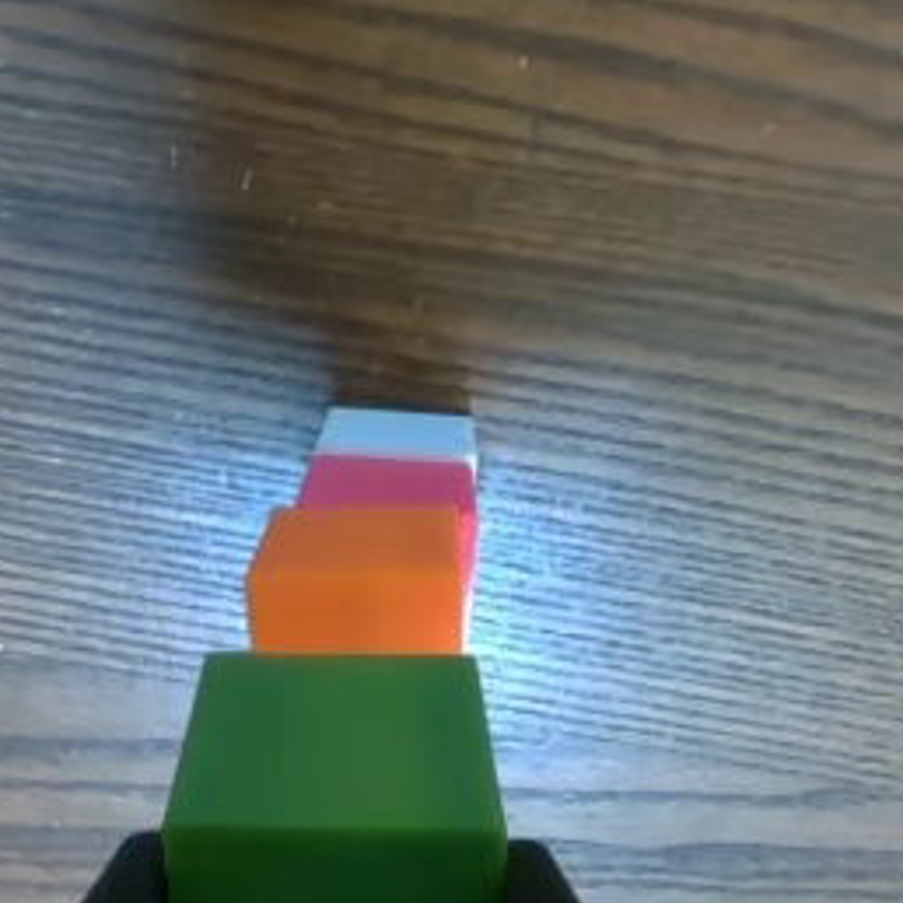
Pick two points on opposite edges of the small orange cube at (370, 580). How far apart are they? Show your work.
Real span ≈ 2.7 cm
Opposite edges: (246, 580), (467, 580)
Span in the image = 467 − 246 = 221 px
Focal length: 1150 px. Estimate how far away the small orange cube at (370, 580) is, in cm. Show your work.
Depth = focal length × real span ÷ span in the image = 1150 × 2.7 ÷ 221 = 14.0 cm
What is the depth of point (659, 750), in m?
0.224
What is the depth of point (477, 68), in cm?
18.5
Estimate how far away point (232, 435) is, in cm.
20.9
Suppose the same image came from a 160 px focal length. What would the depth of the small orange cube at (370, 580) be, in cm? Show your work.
Depth = focal length × real span ÷ span in the image = 160 × 2.7 ÷ 221 = 2.0 cm
